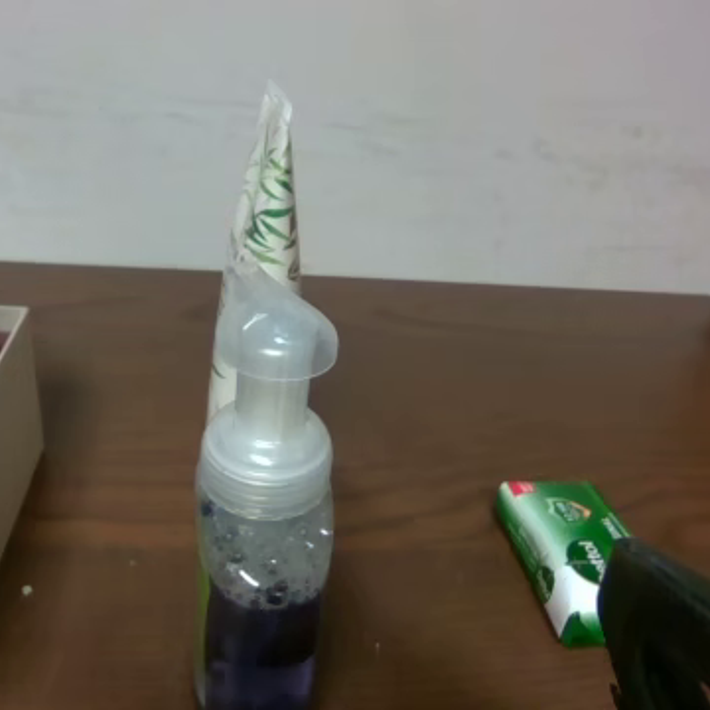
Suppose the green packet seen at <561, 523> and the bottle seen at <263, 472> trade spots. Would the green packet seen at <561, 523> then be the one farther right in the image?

no

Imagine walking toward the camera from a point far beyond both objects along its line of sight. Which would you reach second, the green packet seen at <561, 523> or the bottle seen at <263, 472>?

the bottle

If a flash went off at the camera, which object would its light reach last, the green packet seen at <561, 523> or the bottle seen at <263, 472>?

the green packet

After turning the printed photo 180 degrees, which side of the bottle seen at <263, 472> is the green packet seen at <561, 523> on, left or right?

left

